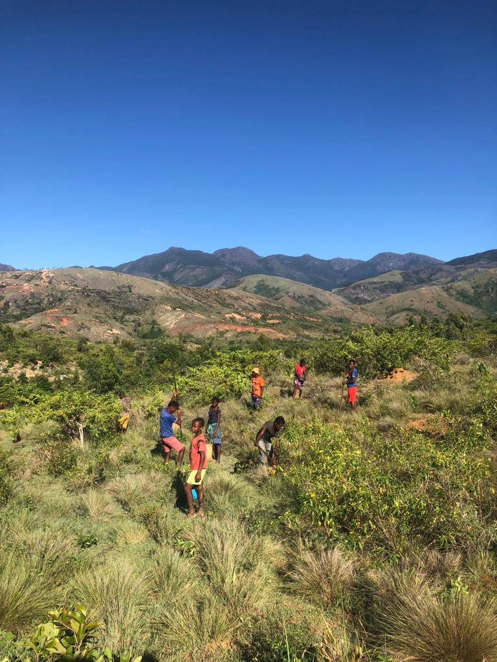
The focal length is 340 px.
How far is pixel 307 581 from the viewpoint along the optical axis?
3.53 meters

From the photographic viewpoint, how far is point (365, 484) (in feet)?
14.5

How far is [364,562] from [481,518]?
5.09ft

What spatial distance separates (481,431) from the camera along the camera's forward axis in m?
5.70

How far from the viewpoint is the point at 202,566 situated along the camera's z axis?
3947 mm

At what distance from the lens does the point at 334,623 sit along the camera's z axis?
308 centimetres

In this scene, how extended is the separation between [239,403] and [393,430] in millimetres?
5595

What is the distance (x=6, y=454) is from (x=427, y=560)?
7389 mm

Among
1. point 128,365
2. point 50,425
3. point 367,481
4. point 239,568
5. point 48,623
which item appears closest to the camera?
point 48,623

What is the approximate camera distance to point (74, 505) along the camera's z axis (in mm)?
5414

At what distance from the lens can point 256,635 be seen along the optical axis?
297 cm

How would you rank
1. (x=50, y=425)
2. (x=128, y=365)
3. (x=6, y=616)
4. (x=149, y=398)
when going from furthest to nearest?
(x=128, y=365) → (x=149, y=398) → (x=50, y=425) → (x=6, y=616)

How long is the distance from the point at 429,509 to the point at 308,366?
10379 mm

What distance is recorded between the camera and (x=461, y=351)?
12.7 meters

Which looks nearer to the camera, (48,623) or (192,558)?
(48,623)

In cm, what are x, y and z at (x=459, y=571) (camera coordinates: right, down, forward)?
(215, 245, 341)

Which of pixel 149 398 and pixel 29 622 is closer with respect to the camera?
pixel 29 622

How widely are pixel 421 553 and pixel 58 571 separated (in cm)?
397

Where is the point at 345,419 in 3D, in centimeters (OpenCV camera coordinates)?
(241, 220, 835)

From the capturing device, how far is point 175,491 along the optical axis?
19.8ft

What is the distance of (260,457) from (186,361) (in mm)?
29599

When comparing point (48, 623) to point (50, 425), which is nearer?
point (48, 623)

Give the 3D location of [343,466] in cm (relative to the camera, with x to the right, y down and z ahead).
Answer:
(141, 200, 494)
